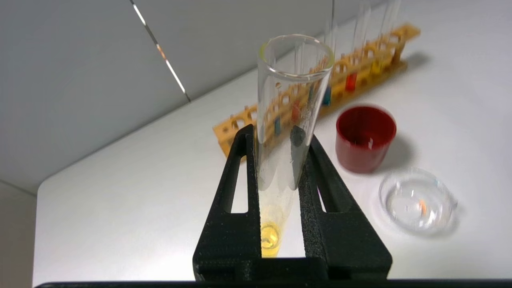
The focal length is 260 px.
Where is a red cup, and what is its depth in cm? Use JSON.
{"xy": [365, 123], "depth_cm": 41.7}
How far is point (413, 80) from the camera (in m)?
0.514
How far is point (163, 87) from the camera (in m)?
0.569
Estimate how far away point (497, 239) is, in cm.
33.8
